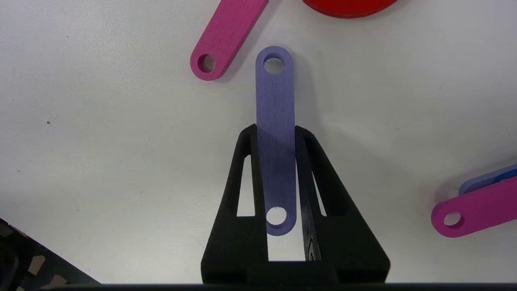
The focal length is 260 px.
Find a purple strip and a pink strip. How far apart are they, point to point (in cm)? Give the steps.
Purple strip: at (275, 85), depth ≈ 11.5 cm
Pink strip: at (237, 12), depth ≈ 12.1 cm
Gap in the image plane ≈ 3.9 cm
Depth gap = 12.1 - 11.5 = 0.6 cm
Straight-line distance = √(gap in the image plane² + depth gap²) = √(3.9² + 0.6²) = 3.9 cm
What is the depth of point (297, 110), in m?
0.14
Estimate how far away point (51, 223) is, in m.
0.17
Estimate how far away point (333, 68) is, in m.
0.13
